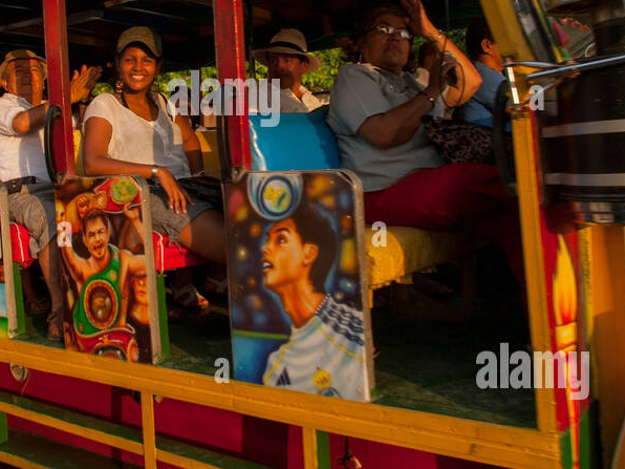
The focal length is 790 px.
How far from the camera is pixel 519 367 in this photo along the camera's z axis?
2562 mm

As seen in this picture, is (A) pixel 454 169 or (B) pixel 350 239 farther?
(A) pixel 454 169

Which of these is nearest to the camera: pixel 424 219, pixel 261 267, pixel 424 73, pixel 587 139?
pixel 587 139

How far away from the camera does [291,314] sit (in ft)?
8.09

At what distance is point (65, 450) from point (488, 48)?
278 centimetres

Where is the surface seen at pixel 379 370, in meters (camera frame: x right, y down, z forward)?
(0.21, 0.45, 2.73)

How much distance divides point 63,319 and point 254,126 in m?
1.11

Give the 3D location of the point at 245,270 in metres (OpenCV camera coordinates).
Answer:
(-0.22, 0.11, 2.55)

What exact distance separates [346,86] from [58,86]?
1.21 meters

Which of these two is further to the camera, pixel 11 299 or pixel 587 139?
pixel 11 299

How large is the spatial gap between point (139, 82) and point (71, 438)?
1.63 meters

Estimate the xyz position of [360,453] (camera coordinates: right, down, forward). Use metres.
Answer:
(0.13, 0.65, 2.50)

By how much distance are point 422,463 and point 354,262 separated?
1.98 ft

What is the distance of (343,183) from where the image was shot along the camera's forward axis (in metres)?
2.31

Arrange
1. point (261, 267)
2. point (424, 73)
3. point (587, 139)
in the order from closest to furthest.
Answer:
1. point (587, 139)
2. point (261, 267)
3. point (424, 73)

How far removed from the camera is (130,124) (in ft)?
11.9

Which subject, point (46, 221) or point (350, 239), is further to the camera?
point (46, 221)

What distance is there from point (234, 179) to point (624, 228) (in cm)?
117

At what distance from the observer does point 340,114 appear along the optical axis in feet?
10.9

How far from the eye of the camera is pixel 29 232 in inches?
130

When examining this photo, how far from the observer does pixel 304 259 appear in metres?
2.42

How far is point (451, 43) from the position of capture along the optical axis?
349 cm

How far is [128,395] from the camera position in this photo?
3.00 metres
